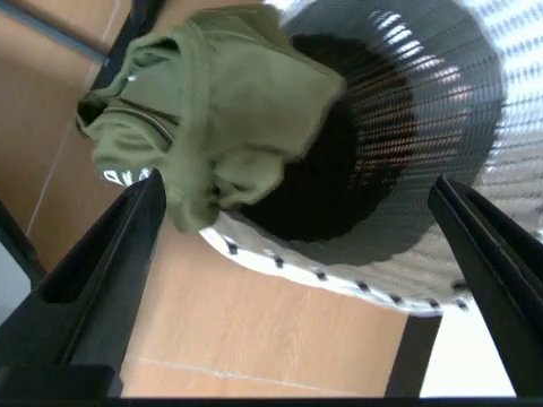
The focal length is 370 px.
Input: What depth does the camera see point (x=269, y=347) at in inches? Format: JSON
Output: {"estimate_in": 28}
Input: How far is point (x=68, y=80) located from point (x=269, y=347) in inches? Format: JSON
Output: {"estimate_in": 24}
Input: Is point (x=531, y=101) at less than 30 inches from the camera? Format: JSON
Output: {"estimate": true}
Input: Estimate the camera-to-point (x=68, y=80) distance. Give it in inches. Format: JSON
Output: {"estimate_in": 24}
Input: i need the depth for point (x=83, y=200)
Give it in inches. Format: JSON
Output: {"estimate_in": 25}
